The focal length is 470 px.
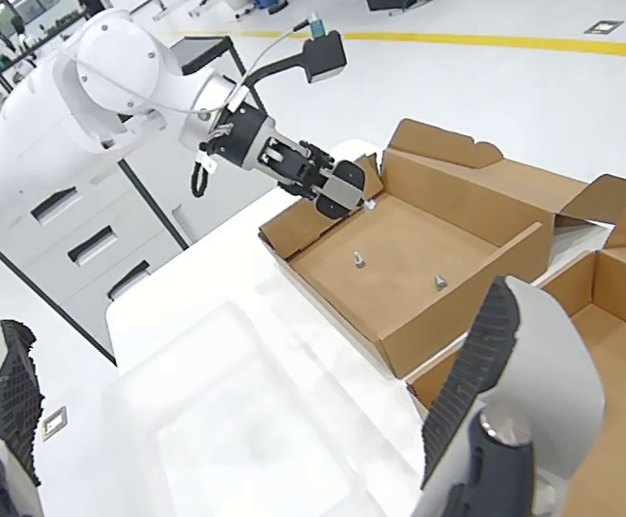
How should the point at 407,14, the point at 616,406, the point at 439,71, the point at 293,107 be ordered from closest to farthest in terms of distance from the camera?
the point at 616,406
the point at 439,71
the point at 293,107
the point at 407,14

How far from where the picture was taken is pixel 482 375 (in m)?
0.090

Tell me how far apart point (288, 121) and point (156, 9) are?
327.6cm

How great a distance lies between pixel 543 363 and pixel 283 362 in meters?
0.512

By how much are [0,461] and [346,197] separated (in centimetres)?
41.0

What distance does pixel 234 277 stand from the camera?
757mm

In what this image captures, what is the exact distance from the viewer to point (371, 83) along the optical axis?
9.569ft

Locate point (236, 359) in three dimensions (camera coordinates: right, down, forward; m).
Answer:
(-0.112, 0.136, 0.615)

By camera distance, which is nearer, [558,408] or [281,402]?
[558,408]

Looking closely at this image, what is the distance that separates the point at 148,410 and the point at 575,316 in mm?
531

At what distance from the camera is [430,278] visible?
0.590 m

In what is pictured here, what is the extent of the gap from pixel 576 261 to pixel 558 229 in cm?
12.4

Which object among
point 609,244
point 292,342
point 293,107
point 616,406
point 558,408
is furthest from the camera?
point 293,107

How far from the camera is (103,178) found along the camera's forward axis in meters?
1.073

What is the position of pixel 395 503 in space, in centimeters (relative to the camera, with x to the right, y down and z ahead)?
(7.0, 21.8, 40.3)

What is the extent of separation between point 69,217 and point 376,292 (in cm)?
84.5

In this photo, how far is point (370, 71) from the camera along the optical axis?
10.104 feet

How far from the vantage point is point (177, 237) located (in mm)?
1246

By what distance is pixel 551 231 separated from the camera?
1.675 ft

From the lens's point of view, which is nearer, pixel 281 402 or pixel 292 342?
pixel 281 402

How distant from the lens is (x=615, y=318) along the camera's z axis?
45.7 centimetres

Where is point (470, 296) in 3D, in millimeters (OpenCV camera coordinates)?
(156, 39, 490)

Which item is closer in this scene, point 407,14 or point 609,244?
point 609,244
